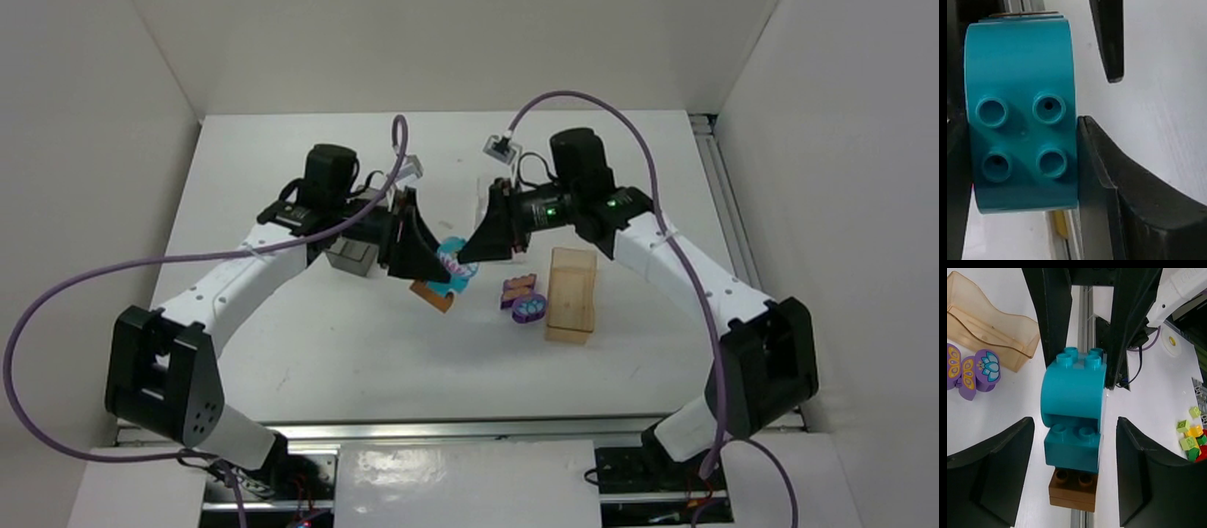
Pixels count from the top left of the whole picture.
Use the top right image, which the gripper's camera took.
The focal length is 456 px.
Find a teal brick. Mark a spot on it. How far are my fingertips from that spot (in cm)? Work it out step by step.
Where the fingertips would meet: pixel (1026, 123), depth: about 14.9 cm
Teal brick: pixel (1019, 120), depth: about 13.0 cm
Forward = object depth - fingertip depth = 13.0 - 14.9 = -1.9 cm
Right of the fingertips: about -0.1 cm
Down from the fingertips: about -0.3 cm
Distance = sqrt(forward^2 + right^2 + down^2) = sqrt((-1.9)^2 + (-0.1)^2 + (-0.3)^2) = 1.9 cm
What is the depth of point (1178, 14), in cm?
39.9
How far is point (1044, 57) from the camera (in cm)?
13.2
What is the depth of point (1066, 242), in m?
0.42
